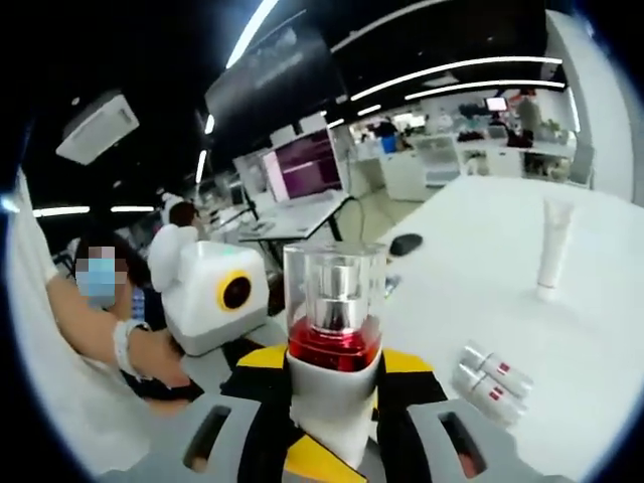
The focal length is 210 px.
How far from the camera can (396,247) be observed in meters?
0.54

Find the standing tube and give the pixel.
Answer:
(551, 247)

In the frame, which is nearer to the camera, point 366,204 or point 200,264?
point 200,264

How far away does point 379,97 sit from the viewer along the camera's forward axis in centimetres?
379.9

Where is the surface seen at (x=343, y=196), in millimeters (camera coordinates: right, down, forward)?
(27, -180, 680)

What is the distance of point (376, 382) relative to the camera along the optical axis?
3.44 inches

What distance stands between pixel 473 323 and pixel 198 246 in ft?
1.25

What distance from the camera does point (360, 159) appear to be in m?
3.15

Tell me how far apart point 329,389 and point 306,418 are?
0.03 m

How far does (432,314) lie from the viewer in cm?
34.0

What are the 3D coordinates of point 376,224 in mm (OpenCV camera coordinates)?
(505, -330, 2565)

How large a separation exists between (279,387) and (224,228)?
146.5 centimetres

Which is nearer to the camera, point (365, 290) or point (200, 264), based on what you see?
point (365, 290)

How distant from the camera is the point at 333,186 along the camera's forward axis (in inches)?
27.09

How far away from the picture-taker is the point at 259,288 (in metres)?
0.14

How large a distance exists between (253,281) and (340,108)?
5.14 metres

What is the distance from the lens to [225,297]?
114mm

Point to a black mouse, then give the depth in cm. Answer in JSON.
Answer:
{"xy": [406, 244], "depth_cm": 53.8}

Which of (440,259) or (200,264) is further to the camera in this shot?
(440,259)
